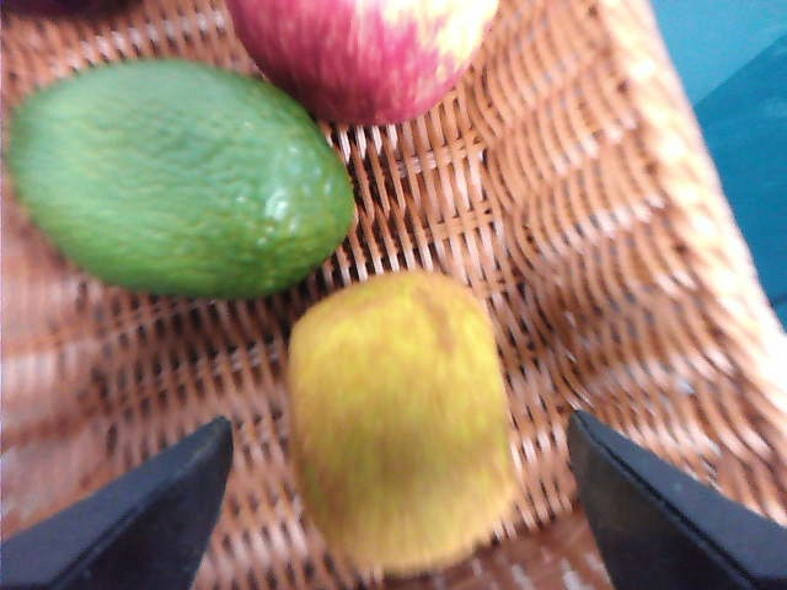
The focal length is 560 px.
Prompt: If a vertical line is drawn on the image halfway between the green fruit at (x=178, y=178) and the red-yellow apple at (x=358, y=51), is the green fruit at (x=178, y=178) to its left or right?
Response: left

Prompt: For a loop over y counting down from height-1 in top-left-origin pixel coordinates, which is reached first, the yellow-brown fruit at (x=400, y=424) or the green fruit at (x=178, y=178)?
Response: the yellow-brown fruit

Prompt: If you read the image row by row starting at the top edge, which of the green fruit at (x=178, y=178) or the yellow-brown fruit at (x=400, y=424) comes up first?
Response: the green fruit

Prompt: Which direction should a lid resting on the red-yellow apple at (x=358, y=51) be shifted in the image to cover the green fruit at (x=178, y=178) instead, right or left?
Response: left

